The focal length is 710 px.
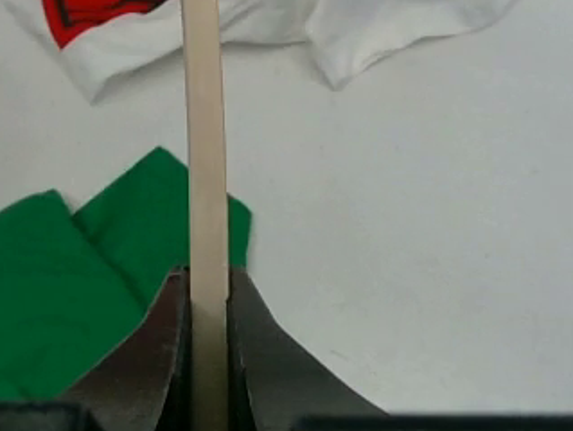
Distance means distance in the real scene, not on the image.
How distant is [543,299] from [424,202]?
0.094 metres

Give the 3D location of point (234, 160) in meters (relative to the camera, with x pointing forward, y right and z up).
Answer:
(0.499, -0.037, 0.039)

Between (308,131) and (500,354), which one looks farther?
(308,131)

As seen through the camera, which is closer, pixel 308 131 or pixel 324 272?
pixel 324 272

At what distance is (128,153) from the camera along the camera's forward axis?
50.4 centimetres

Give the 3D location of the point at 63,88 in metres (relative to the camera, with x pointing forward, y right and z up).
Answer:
(0.527, -0.171, 0.097)

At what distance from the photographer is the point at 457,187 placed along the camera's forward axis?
485 mm

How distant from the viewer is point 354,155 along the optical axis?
497 millimetres

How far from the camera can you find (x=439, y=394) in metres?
0.436

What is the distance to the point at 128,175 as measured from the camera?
49.3cm

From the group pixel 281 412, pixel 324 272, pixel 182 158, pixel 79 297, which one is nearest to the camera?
pixel 281 412

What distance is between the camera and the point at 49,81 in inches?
20.85

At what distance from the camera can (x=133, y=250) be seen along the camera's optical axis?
1.529ft

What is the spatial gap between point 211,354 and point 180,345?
1.6 cm

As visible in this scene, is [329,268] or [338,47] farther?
[338,47]

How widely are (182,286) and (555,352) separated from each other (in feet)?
1.207

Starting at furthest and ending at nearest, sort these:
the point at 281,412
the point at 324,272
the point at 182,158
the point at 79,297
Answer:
the point at 182,158
the point at 324,272
the point at 79,297
the point at 281,412

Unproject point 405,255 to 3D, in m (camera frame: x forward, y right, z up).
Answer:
(0.469, 0.076, -0.026)

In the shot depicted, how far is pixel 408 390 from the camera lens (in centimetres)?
43.7

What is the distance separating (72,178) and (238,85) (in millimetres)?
139

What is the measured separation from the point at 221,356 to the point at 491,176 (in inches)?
15.84

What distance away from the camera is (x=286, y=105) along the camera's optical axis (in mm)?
513

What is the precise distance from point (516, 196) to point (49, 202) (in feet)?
1.023
